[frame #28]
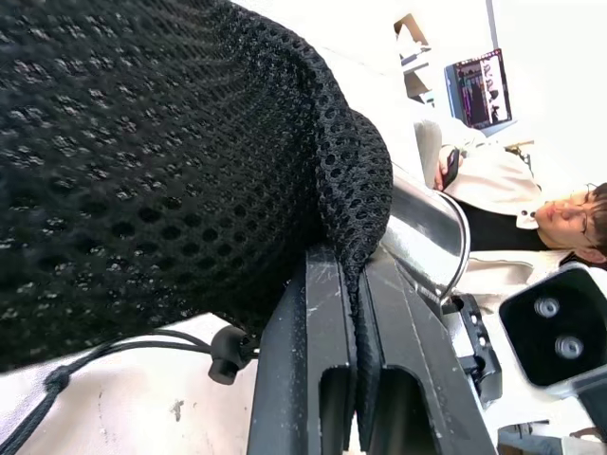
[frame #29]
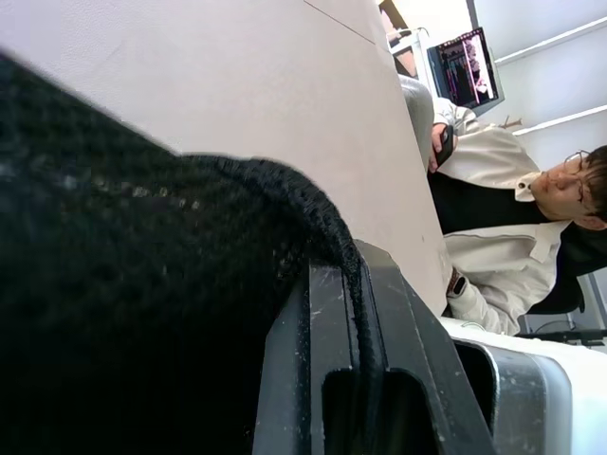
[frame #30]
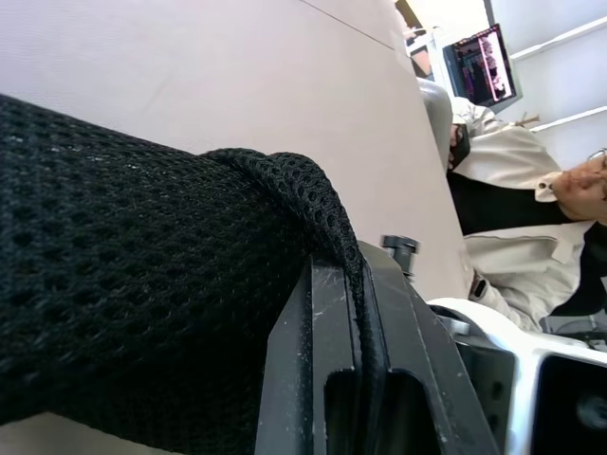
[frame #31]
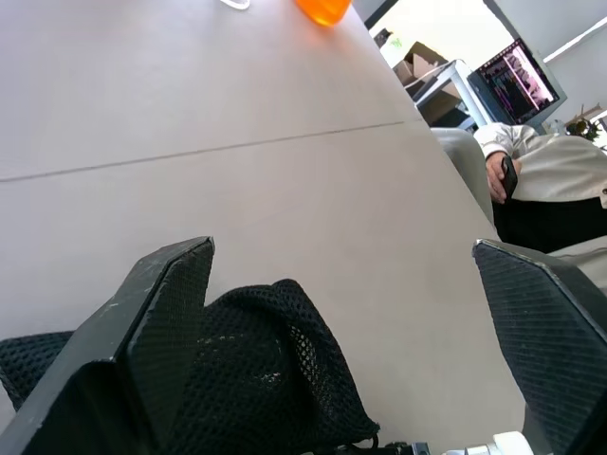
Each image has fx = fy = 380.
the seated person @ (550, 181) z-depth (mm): 980
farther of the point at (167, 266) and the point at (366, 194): point at (366, 194)
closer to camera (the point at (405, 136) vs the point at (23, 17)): point at (23, 17)
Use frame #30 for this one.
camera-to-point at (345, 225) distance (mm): 81
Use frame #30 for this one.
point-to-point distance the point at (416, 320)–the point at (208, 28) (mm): 179
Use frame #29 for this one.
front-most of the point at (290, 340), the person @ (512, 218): point at (290, 340)
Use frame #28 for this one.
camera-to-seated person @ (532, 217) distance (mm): 974
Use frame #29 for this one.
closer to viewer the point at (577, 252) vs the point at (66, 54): point at (66, 54)
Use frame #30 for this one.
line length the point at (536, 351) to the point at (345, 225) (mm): 75
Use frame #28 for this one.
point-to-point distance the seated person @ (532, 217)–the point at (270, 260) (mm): 1082
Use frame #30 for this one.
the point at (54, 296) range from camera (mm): 58
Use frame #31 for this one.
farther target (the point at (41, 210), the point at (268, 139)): point at (268, 139)
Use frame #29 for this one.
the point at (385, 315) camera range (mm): 65
